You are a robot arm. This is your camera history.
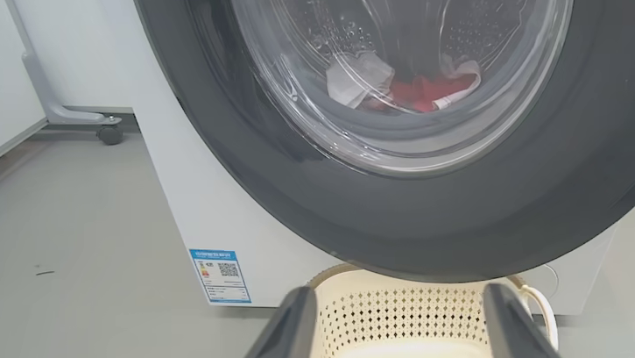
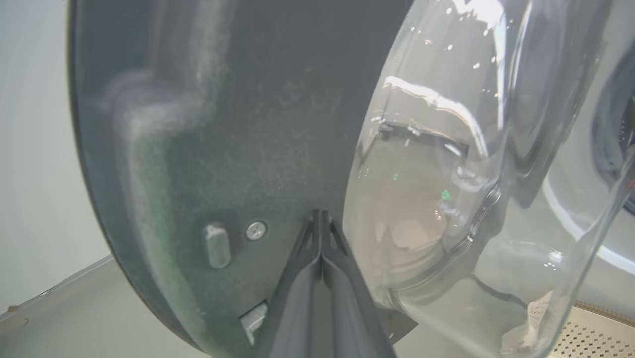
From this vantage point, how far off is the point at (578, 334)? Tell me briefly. Roughly 14.0 inches.
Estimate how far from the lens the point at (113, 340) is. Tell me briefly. Maybe 19.1 inches.
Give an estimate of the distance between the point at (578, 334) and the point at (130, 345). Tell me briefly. 31.6 inches
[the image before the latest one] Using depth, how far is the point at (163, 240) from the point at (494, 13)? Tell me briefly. That's roughly 27.2 inches.
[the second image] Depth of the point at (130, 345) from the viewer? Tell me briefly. I'd say 18.5 inches.
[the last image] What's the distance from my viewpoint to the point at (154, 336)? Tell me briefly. Roughly 19.3 inches from the viewpoint.
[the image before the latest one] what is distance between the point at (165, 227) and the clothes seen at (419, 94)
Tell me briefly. 23.7 inches
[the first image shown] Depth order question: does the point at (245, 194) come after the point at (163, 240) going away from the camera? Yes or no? no
